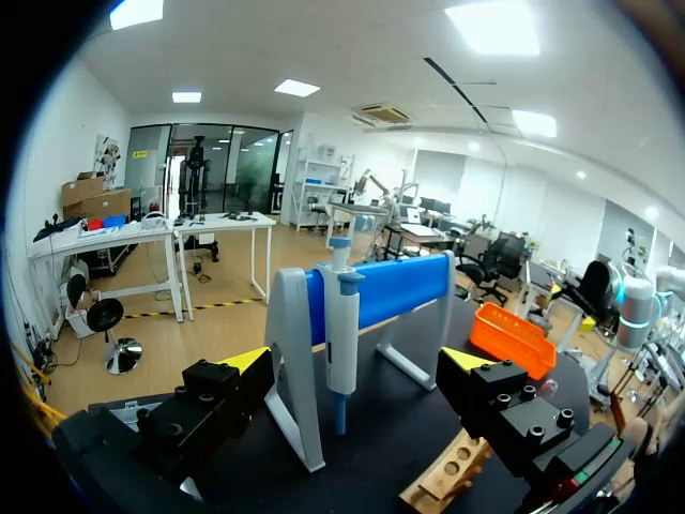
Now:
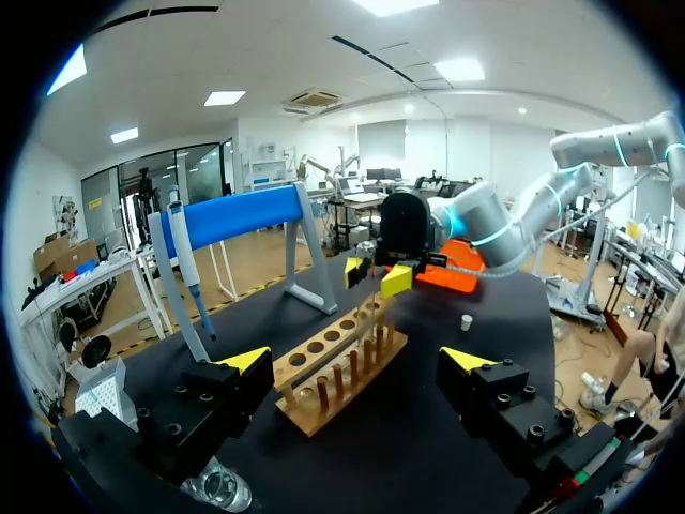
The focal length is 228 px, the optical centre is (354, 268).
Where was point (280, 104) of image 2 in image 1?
[350, 110]
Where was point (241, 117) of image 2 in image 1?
[307, 112]
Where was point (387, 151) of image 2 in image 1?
[442, 183]
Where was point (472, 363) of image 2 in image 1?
on the gripper
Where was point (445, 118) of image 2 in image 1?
[505, 164]
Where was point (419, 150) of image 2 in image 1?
[473, 190]
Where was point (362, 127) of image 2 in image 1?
[421, 153]
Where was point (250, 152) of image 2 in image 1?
[309, 150]
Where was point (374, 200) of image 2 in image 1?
[429, 236]
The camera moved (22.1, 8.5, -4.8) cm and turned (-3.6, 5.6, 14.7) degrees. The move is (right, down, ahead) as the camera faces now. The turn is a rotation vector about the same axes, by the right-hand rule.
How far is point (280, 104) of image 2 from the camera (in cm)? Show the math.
Same point in image 1: (350, 110)
Lens distortion: too large to triangulate
Depth by eye ≈ 340.5 cm
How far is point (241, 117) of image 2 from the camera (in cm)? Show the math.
Same point in image 1: (307, 112)
Lens distortion: too large to triangulate
Depth by eye ≈ 357.8 cm
